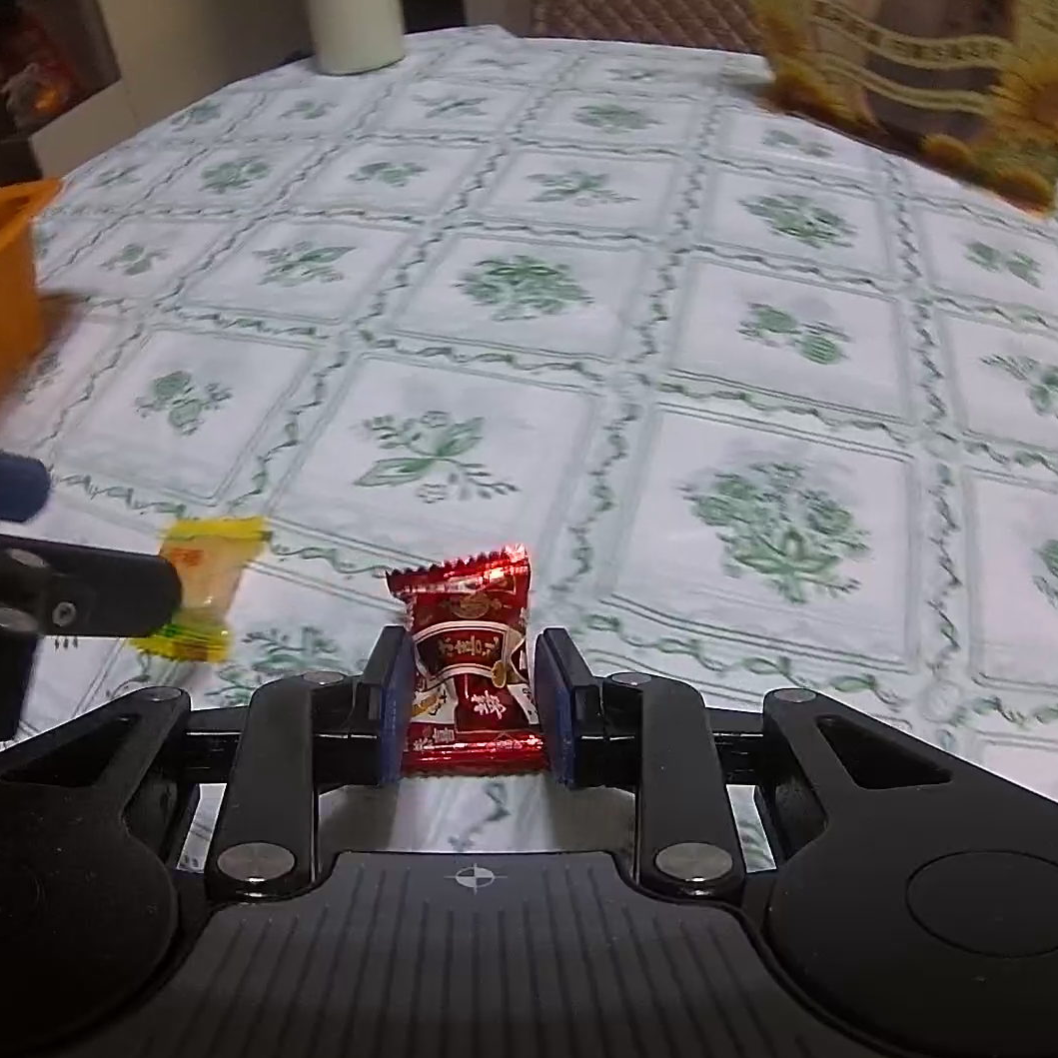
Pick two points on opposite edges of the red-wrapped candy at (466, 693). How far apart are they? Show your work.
True span ≈ 4.4 cm
Edge pixels: (456, 559), (473, 773)
Apparent span = √((473 - 456)² + (773 - 559)²) = 215 px
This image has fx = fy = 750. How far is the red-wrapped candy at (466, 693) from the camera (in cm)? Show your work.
Depth = focal length × true span / apparent span = 750 × 4.4 / 215 = 15.3 cm
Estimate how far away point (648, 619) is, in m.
0.177
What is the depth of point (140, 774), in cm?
6.8
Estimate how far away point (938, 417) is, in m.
0.209
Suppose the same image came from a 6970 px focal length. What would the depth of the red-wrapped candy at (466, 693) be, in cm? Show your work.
Depth = focal length × true span / apparent span = 6970 × 4.4 / 215 = 142.6 cm
